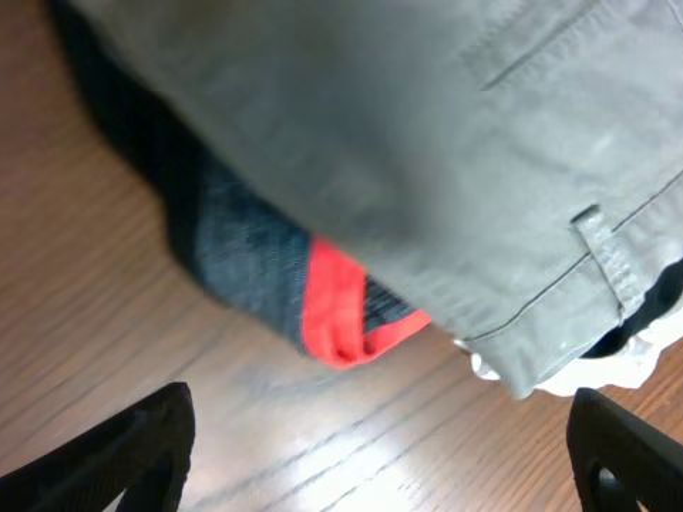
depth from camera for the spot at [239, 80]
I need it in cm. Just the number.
12.2
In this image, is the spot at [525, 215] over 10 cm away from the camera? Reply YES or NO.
YES.
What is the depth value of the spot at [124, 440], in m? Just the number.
0.080
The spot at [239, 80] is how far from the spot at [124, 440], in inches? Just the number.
3.4
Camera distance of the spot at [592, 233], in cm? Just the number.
14.9
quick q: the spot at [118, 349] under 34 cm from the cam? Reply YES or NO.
YES.
